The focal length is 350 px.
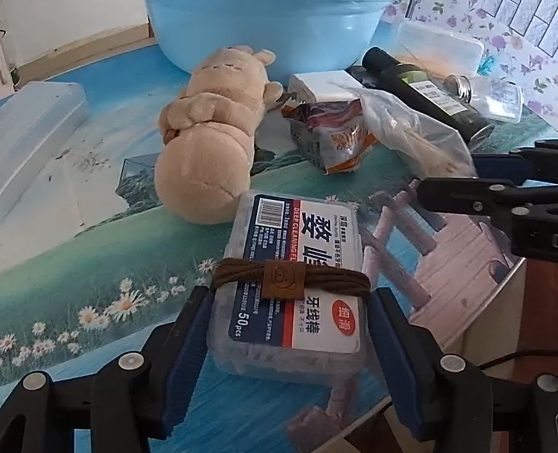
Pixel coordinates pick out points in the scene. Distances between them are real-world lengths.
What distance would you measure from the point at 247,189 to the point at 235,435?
10.5cm

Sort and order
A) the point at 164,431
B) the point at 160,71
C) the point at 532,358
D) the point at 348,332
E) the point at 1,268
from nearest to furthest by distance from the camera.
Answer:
1. the point at 164,431
2. the point at 348,332
3. the point at 1,268
4. the point at 532,358
5. the point at 160,71

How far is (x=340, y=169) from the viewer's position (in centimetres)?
18.9

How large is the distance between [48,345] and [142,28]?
68.83 inches

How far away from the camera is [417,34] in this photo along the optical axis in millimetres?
255

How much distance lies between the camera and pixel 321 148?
0.610 ft

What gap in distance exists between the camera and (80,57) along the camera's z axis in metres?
1.304

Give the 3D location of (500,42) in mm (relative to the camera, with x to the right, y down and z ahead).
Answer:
(915, -747, 1065)

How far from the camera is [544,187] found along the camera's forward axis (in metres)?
0.116

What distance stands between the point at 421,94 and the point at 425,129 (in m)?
0.061

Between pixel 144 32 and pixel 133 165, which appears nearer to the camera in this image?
pixel 133 165

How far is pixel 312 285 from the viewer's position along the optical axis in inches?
4.69

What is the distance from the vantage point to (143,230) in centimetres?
16.7

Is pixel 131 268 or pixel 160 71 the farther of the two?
pixel 160 71

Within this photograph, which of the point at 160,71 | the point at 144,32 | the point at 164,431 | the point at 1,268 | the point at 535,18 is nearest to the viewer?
the point at 164,431

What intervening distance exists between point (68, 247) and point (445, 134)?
0.216 metres

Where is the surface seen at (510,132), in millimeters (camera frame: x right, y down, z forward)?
(218, -85, 265)

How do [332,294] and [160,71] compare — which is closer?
[332,294]

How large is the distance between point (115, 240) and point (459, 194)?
172 millimetres

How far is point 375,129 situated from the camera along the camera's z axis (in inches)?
7.56

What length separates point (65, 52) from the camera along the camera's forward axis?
4.049 feet

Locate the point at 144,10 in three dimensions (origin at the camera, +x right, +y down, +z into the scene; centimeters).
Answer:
(-66.8, -103.8, 135.8)

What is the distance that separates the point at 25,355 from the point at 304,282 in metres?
0.130
